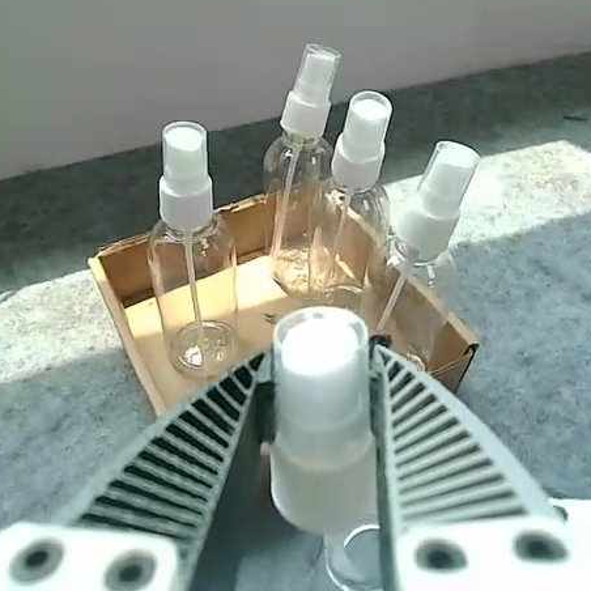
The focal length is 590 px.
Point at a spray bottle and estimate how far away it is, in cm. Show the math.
Pixel: (413, 256)
Edges: (382, 244), (451, 258)
Apparent size = √((451 − 382)² + (258 − 244)²) = 70 px
Actual size ≈ 3.1 cm
Distance = focal length × actual size / apparent size = 590 × 3.1 / 70 = 26.1 cm
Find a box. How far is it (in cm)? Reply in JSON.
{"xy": [120, 264], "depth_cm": 34.2}
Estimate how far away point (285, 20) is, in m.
0.45
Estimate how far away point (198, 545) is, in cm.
8.1
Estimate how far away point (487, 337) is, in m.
0.34
